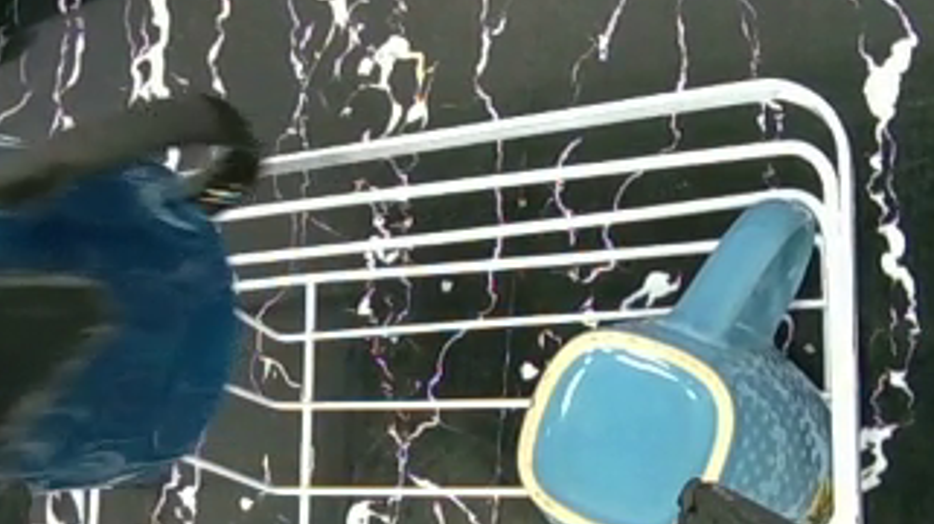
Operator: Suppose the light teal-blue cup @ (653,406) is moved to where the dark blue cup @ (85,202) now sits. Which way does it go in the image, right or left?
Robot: Left.
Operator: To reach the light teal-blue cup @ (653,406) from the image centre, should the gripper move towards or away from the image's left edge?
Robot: Away from.
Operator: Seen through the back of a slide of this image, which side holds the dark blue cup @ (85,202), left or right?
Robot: Right.
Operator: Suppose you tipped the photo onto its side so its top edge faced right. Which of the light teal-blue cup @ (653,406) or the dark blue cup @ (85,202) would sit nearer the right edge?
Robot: The dark blue cup.
